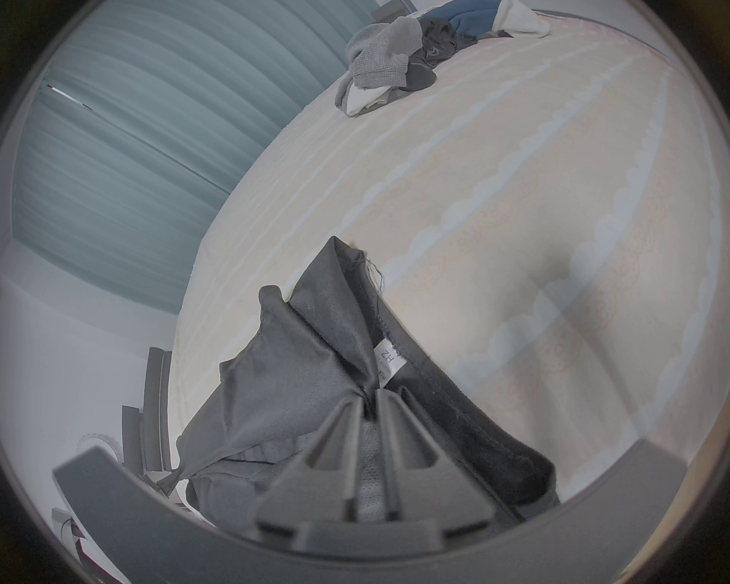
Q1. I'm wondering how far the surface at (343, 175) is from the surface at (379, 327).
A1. 7.4 inches

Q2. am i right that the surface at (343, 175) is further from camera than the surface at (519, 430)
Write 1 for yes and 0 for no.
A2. 1

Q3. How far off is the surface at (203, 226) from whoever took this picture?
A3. 50.1 inches

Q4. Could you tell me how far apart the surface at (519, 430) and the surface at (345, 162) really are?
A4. 11.5 inches

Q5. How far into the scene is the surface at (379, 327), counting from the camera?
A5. 4.6 inches

